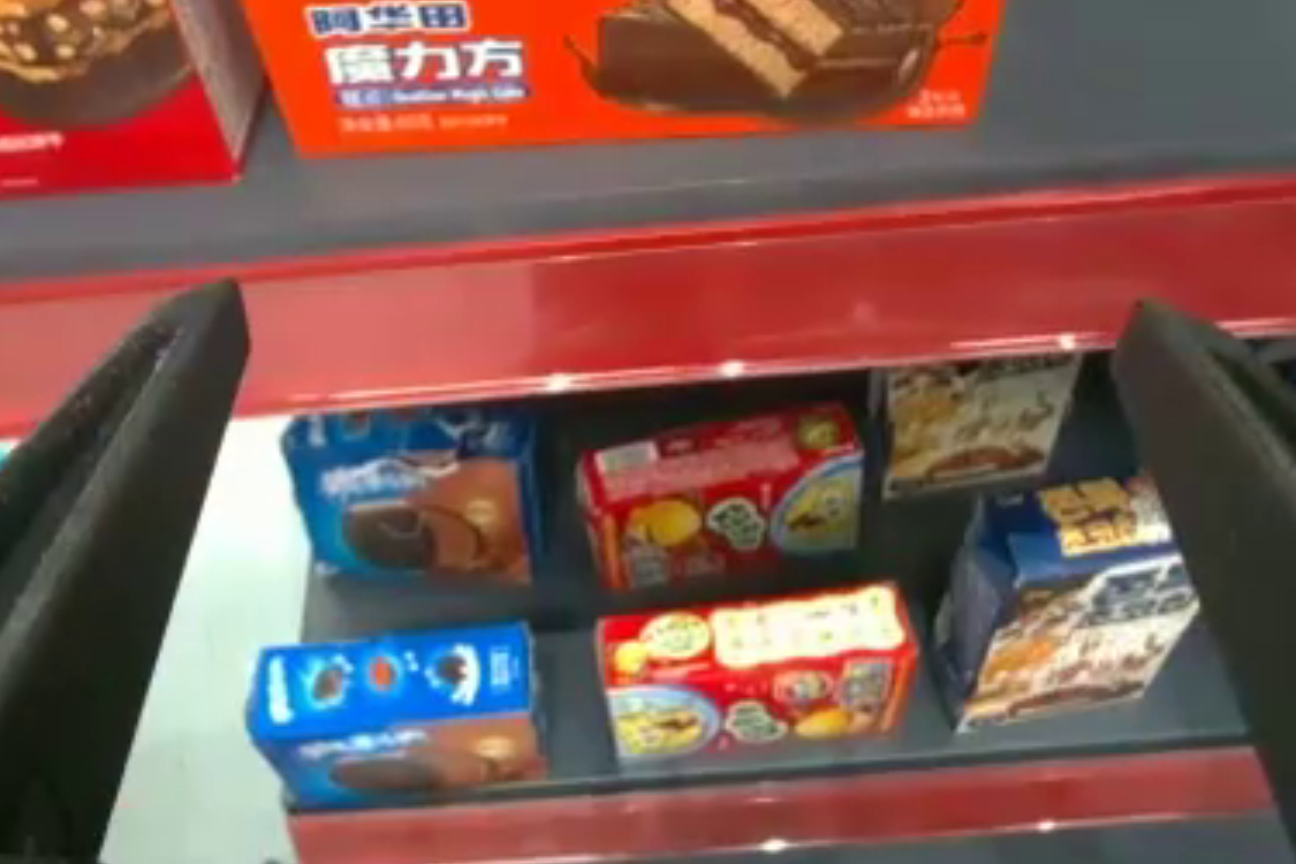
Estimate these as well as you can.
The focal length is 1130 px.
Taking its longest dimension, the blue pack @ 395,713 measures about 121 mm.
Measured from the camera, the blue pack @ 395,713 is 469 mm away.
